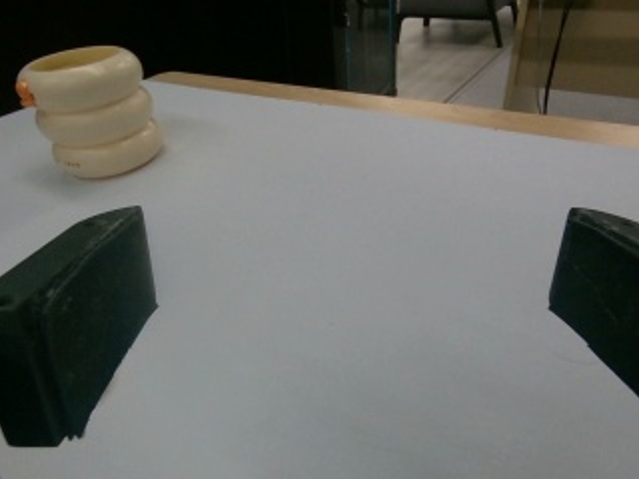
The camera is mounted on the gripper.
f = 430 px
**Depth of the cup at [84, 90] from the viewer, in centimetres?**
35.5

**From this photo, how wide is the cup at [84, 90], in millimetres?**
98

